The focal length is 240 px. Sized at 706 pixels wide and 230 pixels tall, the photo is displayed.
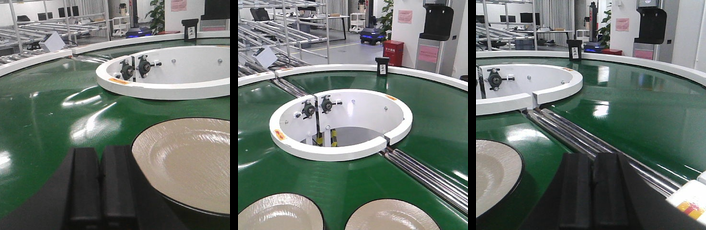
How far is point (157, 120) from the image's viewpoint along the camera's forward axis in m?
0.53

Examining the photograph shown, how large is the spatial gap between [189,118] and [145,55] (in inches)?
28.13

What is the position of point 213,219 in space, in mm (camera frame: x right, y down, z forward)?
(101, 107, 257)

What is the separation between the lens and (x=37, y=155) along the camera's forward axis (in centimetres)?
43.0

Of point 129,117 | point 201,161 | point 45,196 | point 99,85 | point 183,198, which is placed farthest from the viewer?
point 99,85

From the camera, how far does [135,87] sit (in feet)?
2.13

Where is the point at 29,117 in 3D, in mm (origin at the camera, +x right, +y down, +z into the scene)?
(-220, 6, 599)

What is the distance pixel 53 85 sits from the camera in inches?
33.56

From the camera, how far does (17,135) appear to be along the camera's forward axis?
1.688 ft

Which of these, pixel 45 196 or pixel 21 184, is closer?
pixel 45 196

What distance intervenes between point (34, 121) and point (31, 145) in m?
0.12

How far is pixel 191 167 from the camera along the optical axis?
0.34 metres

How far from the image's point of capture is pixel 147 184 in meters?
0.09

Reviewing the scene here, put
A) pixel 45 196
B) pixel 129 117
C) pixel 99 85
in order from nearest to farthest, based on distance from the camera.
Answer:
pixel 45 196 < pixel 129 117 < pixel 99 85

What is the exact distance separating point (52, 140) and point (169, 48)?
82.6 centimetres

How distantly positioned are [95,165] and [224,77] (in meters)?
1.07

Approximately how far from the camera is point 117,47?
151.1cm

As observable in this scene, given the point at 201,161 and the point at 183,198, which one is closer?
the point at 183,198

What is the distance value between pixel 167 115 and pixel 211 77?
2.135 ft

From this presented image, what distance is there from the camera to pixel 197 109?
1.835 feet

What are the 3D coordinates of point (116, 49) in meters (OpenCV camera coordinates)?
(0.011, -0.413, 1.467)

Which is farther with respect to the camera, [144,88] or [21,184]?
[144,88]

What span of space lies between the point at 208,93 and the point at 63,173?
1.885 feet
